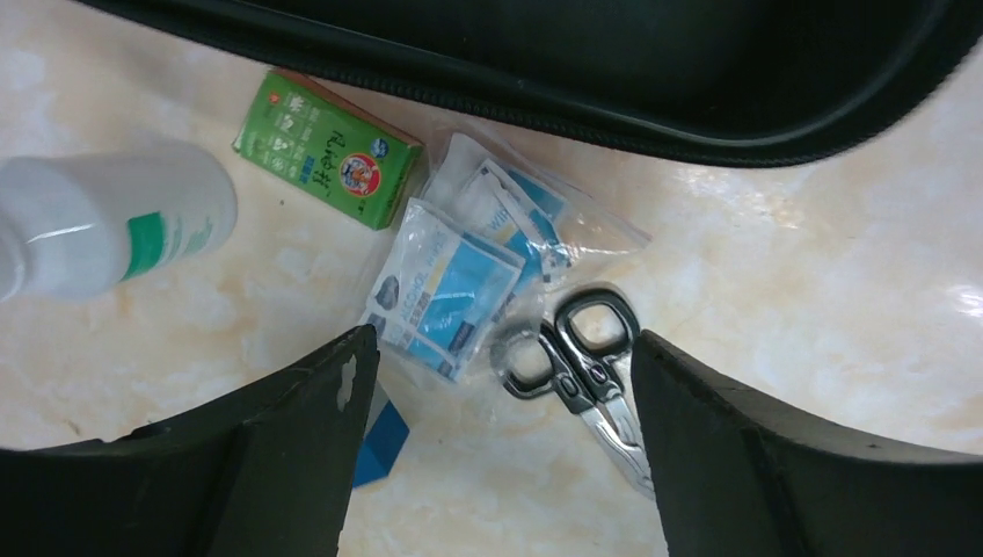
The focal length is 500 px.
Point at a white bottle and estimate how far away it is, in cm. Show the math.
Position in the image: (107, 215)
Edge pixels: (107, 154), (121, 280)
Apparent size = √((121 − 107)² + (280 − 154)²) = 127 px
Physical size ≈ 4.1 cm
Distance from the camera = focal length × physical size / apparent size = 500 × 4.1 / 127 = 16.1 cm
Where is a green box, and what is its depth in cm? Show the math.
Position in the image: (312, 138)
Edge pixels: (252, 104), (403, 188)
Apparent size = √((403 − 252)² + (188 − 104)²) = 173 px
Physical size ≈ 6.0 cm
Distance from the camera = focal length × physical size / apparent size = 500 × 6.0 / 173 = 17.3 cm
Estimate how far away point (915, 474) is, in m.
0.046
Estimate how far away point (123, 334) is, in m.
0.239
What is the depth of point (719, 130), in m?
0.098
